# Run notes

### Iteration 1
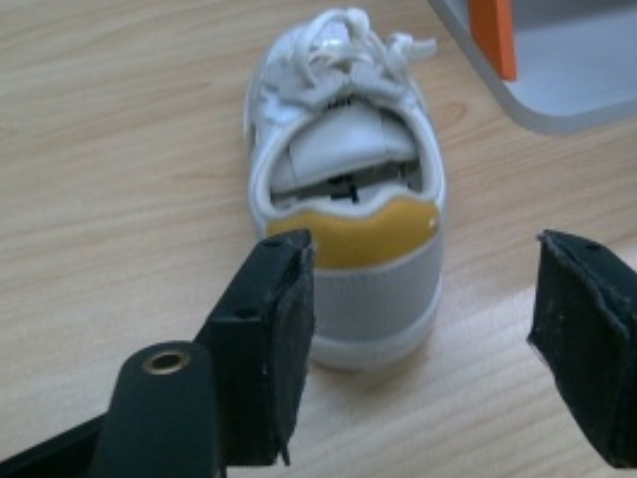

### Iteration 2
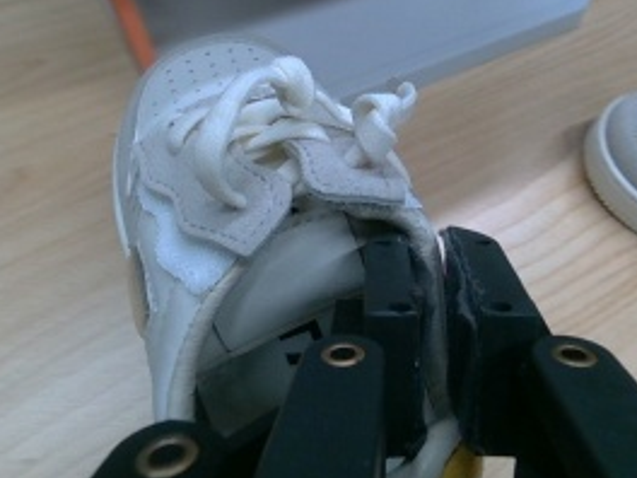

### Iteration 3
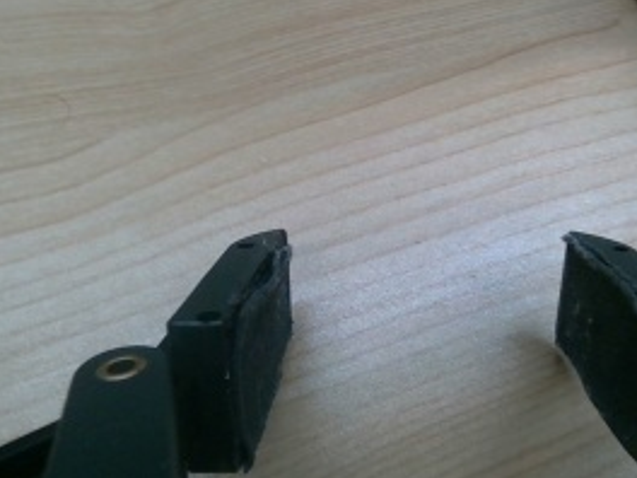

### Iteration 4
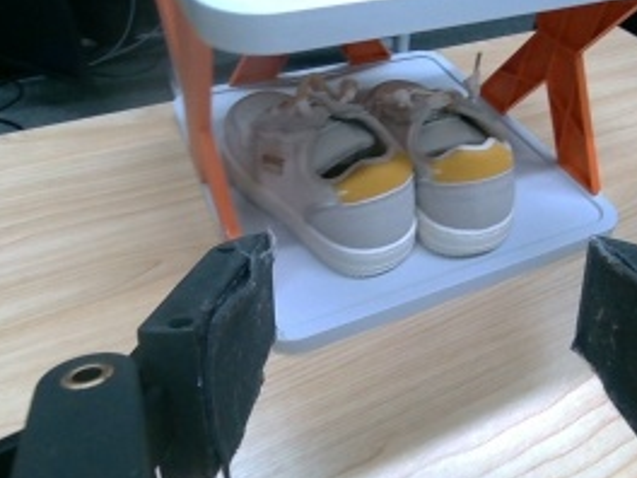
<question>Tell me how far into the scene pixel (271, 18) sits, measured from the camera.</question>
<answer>15.5 cm.</answer>
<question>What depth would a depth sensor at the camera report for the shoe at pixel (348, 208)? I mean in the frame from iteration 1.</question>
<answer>13.9 cm.</answer>
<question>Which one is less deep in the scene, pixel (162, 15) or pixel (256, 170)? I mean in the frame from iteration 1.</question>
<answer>Pixel (256, 170).</answer>
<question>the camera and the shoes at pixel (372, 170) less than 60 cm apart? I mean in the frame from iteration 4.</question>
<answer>Yes.</answer>
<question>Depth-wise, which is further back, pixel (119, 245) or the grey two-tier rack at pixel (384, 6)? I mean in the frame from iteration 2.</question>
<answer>The grey two-tier rack at pixel (384, 6).</answer>
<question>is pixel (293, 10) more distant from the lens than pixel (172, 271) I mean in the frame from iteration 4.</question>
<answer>No.</answer>
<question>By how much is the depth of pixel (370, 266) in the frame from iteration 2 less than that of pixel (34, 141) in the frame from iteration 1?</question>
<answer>17.3 cm.</answer>
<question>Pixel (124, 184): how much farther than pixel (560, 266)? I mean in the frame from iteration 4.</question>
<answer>6.7 cm.</answer>
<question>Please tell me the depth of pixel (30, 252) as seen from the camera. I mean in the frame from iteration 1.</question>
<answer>22.7 cm.</answer>
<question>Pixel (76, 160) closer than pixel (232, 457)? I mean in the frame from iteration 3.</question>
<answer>No.</answer>
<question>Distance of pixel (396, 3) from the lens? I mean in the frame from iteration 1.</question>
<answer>30.7 cm.</answer>
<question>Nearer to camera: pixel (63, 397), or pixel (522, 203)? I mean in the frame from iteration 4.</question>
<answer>Pixel (63, 397).</answer>
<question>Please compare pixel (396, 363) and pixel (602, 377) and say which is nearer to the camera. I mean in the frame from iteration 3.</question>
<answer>Pixel (602, 377).</answer>
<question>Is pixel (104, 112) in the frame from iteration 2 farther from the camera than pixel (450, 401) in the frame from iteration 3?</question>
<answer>Yes.</answer>
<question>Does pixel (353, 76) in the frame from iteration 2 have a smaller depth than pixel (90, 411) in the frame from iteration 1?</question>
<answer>No.</answer>
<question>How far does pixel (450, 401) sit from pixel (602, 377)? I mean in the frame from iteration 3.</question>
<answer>3.1 cm.</answer>
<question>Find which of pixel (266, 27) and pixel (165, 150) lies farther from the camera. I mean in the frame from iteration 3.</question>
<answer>Pixel (266, 27).</answer>
